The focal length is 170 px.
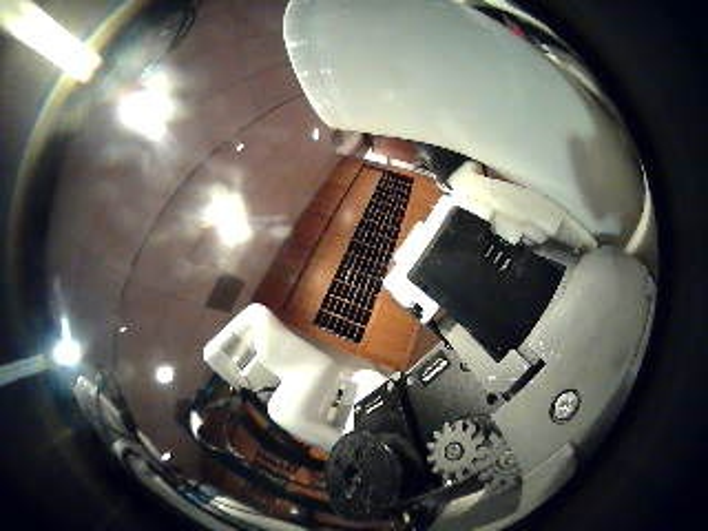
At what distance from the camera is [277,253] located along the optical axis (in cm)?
325.5

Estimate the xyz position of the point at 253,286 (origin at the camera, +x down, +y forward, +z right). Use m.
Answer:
(0.481, 2.863, -1.839)

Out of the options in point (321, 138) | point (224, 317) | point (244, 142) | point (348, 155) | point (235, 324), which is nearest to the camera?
point (235, 324)

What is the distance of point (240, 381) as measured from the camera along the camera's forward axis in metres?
0.253

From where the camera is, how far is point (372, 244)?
10.975ft

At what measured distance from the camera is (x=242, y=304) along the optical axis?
2686 millimetres

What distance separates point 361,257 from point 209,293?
264.9 cm

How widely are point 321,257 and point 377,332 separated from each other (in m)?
1.716

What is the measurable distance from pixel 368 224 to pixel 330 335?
7.569 ft

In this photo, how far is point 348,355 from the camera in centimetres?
254.6

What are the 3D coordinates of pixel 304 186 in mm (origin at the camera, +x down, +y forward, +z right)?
(-1544, 3272, -987)

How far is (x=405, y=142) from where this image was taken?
149.98 inches

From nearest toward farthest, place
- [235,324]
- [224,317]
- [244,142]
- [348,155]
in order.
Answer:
[235,324] → [244,142] → [224,317] → [348,155]

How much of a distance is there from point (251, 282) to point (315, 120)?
128.55 inches

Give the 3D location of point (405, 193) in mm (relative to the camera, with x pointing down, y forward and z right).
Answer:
(-1643, 3834, 1326)

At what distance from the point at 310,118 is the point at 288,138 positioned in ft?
2.278

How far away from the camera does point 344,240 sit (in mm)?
3360

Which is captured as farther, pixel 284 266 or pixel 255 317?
pixel 284 266

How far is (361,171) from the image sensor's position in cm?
409.3

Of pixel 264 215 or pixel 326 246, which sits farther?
pixel 326 246

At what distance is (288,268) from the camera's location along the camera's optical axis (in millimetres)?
3134

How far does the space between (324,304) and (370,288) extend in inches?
34.58

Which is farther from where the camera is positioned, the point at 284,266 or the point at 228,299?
the point at 284,266
